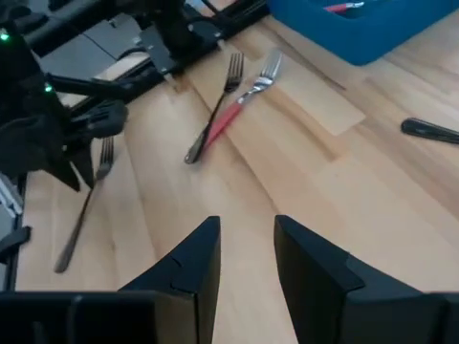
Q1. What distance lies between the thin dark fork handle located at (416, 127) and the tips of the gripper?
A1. 265 millimeters in a straight line.

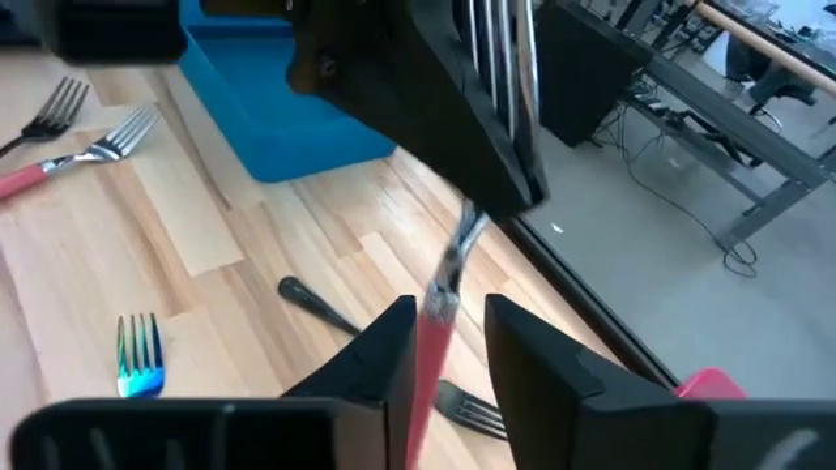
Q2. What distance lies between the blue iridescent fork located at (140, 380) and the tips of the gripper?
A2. 240 millimeters in a straight line.

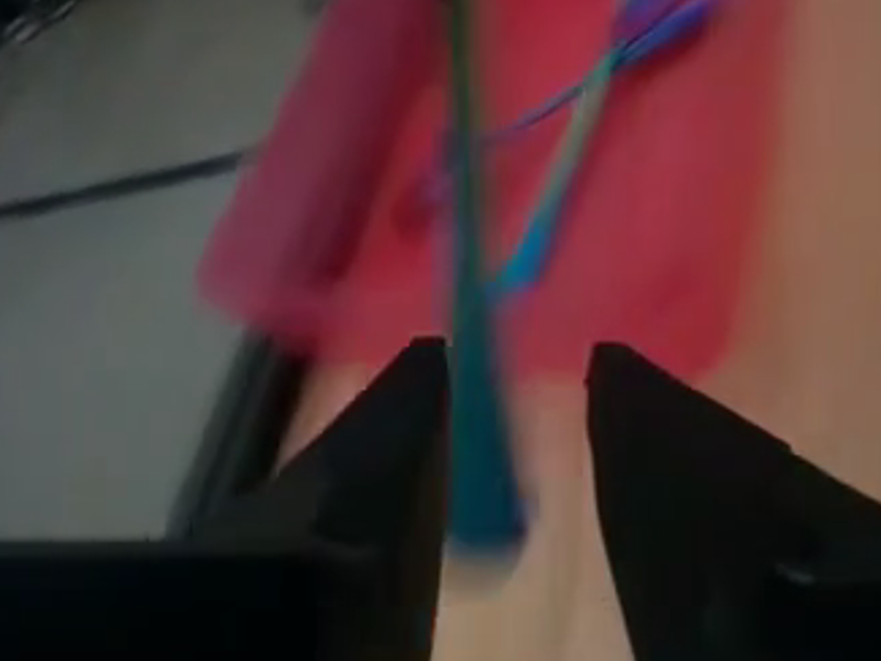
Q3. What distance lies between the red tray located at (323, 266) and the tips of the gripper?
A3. 268 millimeters in a straight line.

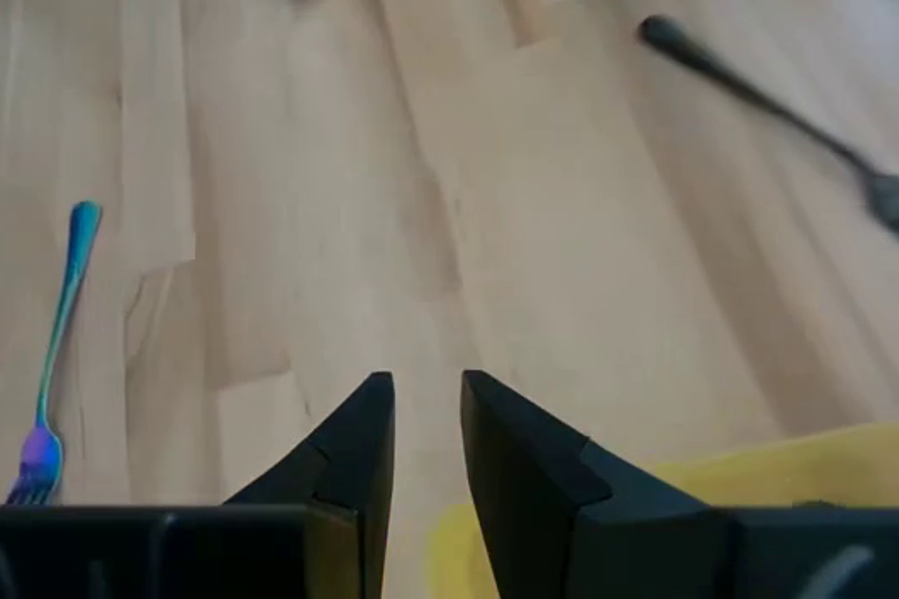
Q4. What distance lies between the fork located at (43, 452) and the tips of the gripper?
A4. 261 millimeters in a straight line.

